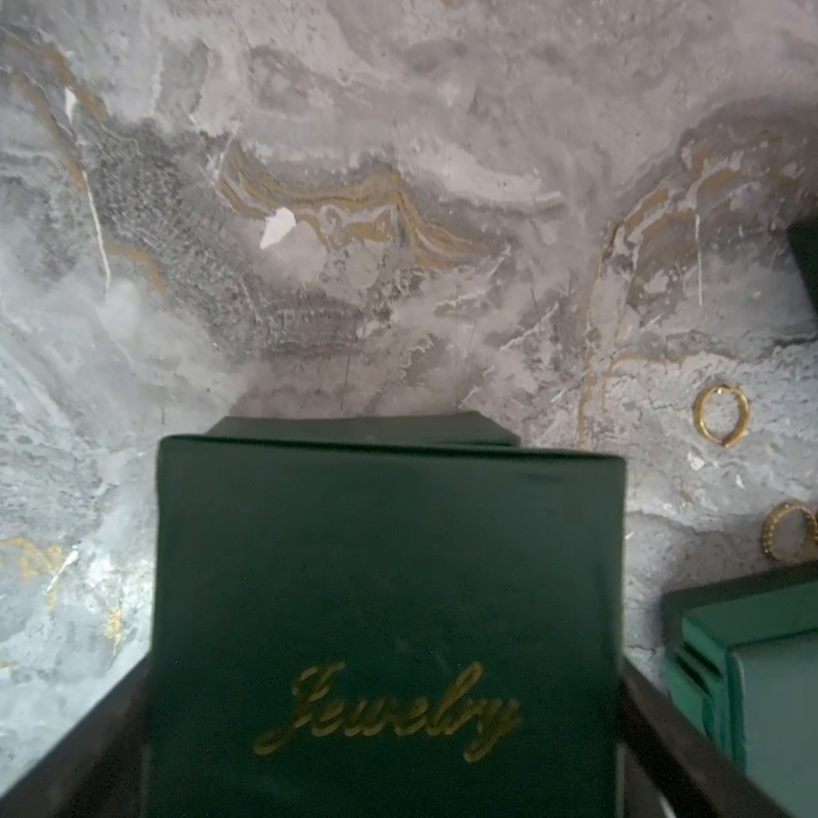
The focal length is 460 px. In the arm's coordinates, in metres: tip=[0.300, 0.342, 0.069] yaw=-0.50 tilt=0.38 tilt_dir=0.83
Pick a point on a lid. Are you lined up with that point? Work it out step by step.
Lid: at (386, 601)
Going straight down, the gripper lands at: (387, 664)
Error right in the image ~ -0.003 m
Error up in the image ~ 0.024 m
Image right, in the arm's axes = (cos(yaw), sin(yaw)) = (cos(-0.50), sin(-0.50)) = (0.878, -0.479)
Image up, in the arm's axes = (-sin(yaw), cos(yaw)) = (0.479, 0.878)
Move = error right * image right + error up * image up = -0.003 * (0.878, -0.479) + 0.024 * (0.479, 0.878) = (0.009, 0.023) m
New position = tip + move = (0.300, 0.342) + (0.009, 0.023) = (0.309, 0.365) m
Distance to move = sqrt(0.009**2 + 0.023**2) = 0.025 m
Lined up (within 0.02 m)? 0.025 >= 0.02, so no
